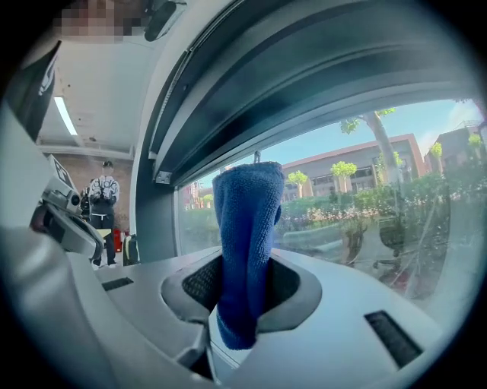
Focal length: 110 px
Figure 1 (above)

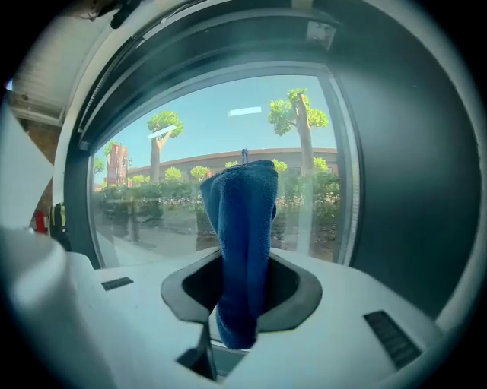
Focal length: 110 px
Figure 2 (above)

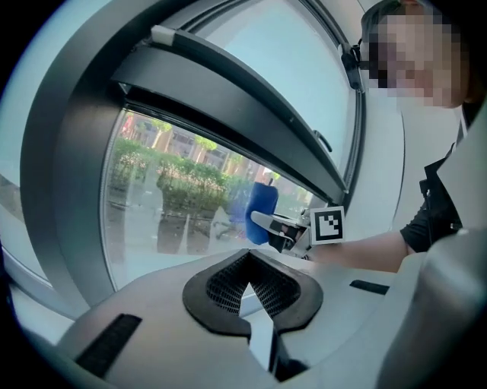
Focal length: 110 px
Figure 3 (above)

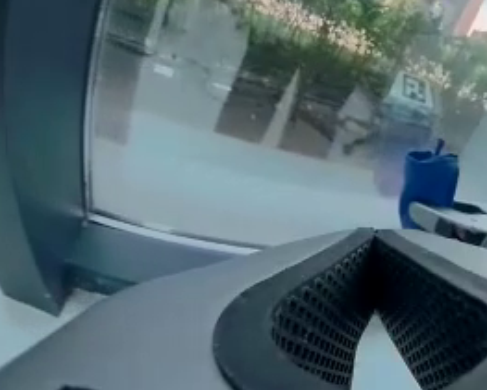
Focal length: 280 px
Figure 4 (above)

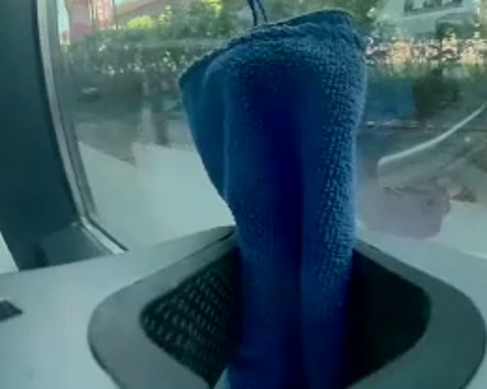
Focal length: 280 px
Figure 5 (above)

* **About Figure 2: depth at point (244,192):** 8.2 cm.
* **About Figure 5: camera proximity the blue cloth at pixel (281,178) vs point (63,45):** The blue cloth at pixel (281,178).
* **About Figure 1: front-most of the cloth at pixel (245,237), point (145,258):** The cloth at pixel (245,237).
